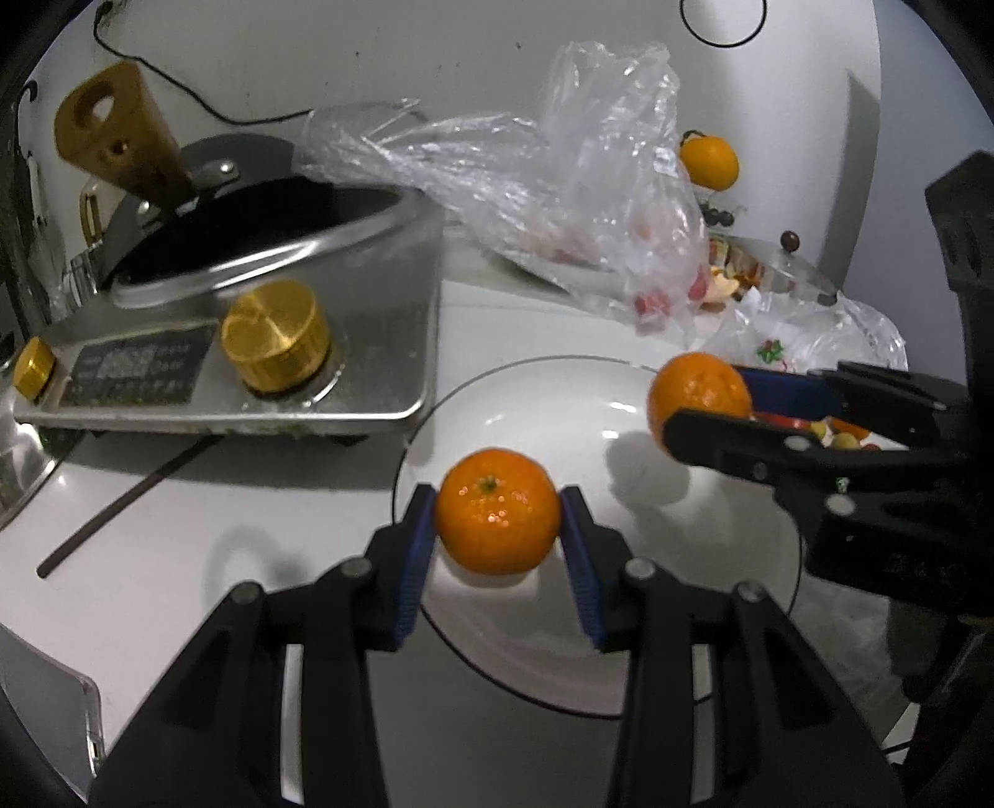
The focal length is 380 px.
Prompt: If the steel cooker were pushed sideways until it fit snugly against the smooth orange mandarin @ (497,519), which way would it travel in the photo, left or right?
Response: right

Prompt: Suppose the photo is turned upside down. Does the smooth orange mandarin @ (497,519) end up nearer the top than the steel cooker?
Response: yes

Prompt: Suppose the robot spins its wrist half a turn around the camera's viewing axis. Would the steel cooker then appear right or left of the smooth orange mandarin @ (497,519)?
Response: right

